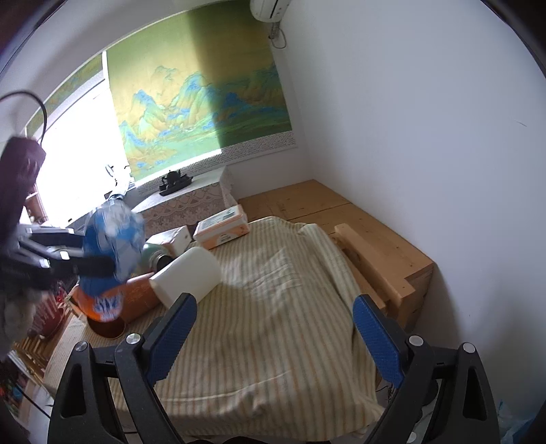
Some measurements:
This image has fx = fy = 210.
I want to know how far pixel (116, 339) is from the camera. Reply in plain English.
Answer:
Roughly 23.1 cm.
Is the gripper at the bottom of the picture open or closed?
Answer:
The gripper is open.
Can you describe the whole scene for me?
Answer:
A table covered with a striped cloth stands against a pale wall, with several boxes, containers and other items gathered towards its far left side. A wooden structure sits beyond the cloth, and a green and yellow patterned covering hangs over a bright window. Black gripper fingers show at the bottom, and a dark mechanical device reaches in from the left.
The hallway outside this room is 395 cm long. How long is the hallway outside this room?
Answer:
The hallway is 395 cm long.
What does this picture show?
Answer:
It shows a robot gripper's view of a cloth-covered table with assorted items on it, beside a plain wall and a partly covered window.
